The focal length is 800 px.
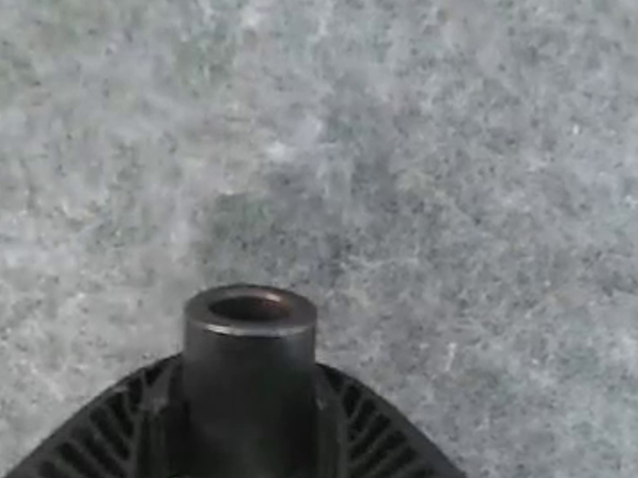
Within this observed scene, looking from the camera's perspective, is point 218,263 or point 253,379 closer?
point 253,379

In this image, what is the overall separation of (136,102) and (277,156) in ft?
0.08

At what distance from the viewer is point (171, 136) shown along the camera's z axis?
13.6 centimetres

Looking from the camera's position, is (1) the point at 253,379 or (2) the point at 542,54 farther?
(2) the point at 542,54

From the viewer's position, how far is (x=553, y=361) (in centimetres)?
14.5

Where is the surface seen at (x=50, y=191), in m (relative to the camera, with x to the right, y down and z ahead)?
(-0.045, -0.008, 0.134)

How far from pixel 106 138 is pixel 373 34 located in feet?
0.16

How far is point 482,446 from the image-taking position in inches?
5.67

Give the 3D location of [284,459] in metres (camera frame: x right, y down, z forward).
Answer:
(-0.005, 0.032, 0.114)

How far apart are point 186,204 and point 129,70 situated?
24mm

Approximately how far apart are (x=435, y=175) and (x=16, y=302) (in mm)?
75

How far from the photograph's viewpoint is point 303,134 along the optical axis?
0.14m

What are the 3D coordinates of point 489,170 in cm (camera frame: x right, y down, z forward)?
(3.0, -1.2, 14.3)

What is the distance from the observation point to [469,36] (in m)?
0.14

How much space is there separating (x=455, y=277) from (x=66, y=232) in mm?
68

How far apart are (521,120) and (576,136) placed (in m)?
0.01

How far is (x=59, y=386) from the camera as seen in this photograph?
13.4 centimetres

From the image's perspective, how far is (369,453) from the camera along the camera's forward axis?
0.10m

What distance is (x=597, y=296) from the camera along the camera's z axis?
5.75 inches

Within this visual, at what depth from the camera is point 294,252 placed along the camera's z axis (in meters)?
0.14
